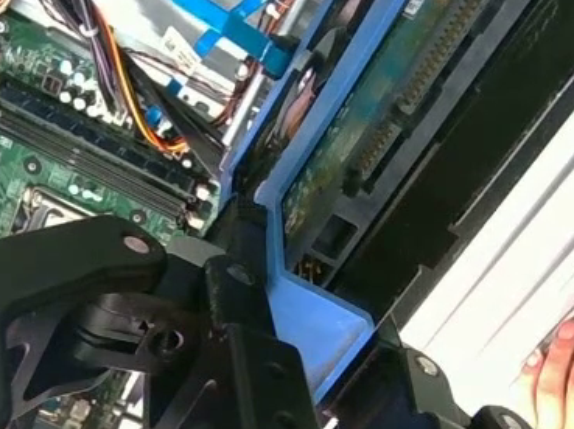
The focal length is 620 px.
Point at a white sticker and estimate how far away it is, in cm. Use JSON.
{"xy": [178, 48], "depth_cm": 32.6}
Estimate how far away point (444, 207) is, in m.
0.121
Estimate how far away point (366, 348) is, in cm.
13.4
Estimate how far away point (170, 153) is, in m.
0.377
